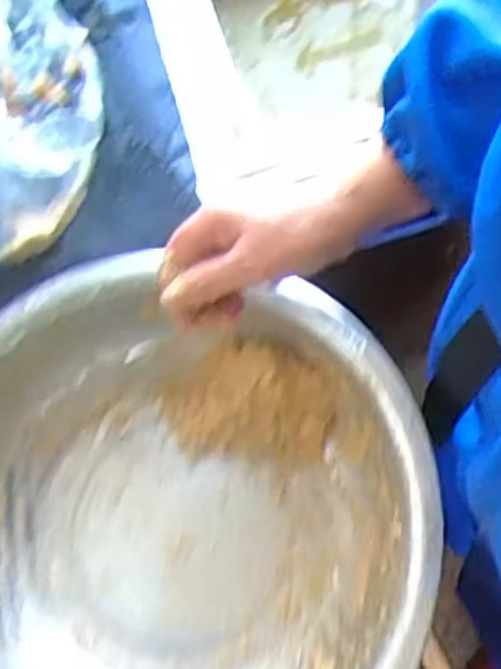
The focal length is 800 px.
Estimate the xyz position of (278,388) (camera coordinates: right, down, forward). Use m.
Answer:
(0.022, 0.040, 0.601)

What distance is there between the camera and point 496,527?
0.45m

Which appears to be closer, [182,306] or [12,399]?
[182,306]

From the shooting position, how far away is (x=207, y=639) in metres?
0.61

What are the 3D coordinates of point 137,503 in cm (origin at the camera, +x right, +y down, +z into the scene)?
(-8.6, 13.0, 64.2)

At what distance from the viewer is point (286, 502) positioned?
2.095 ft

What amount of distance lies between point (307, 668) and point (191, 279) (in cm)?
29.3

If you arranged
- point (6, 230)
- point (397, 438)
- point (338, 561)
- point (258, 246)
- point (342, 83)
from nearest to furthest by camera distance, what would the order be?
point (258, 246) < point (397, 438) < point (338, 561) < point (6, 230) < point (342, 83)

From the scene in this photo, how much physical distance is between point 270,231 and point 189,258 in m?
0.06

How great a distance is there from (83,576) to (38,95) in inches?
16.03

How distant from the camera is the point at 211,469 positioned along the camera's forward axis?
2.119 feet

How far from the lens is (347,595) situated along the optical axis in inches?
23.02

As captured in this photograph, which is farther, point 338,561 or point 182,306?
point 338,561

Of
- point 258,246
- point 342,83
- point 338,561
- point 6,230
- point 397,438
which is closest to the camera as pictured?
point 258,246

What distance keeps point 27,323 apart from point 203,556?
0.722ft

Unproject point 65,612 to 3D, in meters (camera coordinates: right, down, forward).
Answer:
(-0.134, 0.203, 0.615)

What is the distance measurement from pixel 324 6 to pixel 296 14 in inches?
1.61

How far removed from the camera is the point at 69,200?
26.99 inches

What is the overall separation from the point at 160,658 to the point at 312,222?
35.3cm

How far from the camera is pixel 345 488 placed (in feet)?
2.00

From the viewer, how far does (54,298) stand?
0.58m

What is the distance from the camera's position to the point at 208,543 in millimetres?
632

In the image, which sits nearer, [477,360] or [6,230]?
[477,360]
